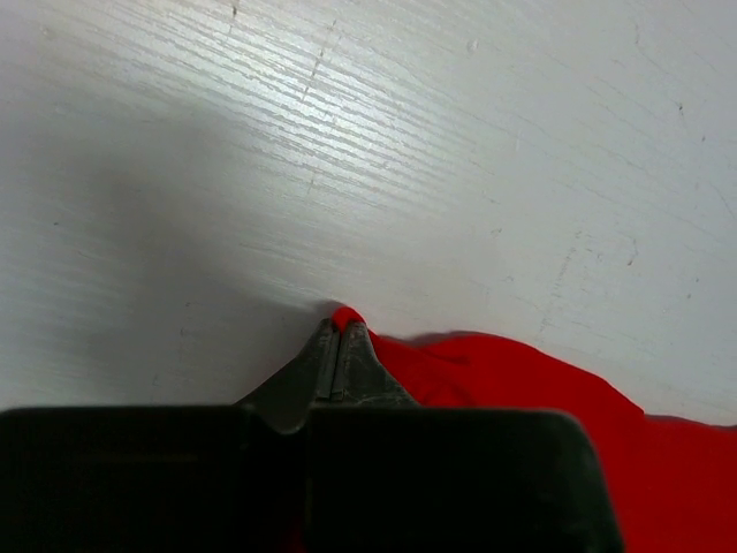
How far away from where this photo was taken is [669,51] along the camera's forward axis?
0.16 m

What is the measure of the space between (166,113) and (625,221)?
165mm

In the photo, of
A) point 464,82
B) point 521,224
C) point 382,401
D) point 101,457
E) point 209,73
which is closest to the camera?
point 101,457

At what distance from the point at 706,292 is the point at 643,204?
0.206ft

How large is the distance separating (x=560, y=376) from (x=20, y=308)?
0.607ft

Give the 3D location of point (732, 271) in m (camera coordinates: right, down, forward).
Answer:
(0.168, -0.004, 0.201)

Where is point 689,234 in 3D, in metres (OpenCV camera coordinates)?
(0.137, -0.019, 0.186)

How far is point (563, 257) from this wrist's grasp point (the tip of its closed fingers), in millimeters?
88

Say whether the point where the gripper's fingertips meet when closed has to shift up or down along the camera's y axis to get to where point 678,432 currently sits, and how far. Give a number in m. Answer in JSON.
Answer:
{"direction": "down", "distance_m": 0.056}

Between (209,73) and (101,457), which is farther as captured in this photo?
(209,73)

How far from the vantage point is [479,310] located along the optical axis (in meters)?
0.16

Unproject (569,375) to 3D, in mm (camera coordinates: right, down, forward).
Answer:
(86, 38, 184)

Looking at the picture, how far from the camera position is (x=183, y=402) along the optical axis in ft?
0.46

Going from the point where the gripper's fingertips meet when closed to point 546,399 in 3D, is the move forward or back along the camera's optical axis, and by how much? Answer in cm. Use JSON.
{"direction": "forward", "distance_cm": 3.3}

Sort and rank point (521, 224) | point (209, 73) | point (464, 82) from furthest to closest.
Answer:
point (521, 224), point (464, 82), point (209, 73)

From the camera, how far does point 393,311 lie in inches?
6.03

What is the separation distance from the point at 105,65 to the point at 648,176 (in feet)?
0.60

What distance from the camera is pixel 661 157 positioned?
0.556 feet

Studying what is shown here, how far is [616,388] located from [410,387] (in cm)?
10.7

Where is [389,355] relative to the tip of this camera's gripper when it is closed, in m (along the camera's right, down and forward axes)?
(0.015, 0.008, 0.003)

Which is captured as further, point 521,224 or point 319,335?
point 521,224

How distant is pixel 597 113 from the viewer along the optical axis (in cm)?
15.5

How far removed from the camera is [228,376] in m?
0.14

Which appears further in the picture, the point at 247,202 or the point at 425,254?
the point at 425,254

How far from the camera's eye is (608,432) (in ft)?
0.66

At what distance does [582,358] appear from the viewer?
7.41 inches

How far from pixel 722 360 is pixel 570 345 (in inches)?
3.87
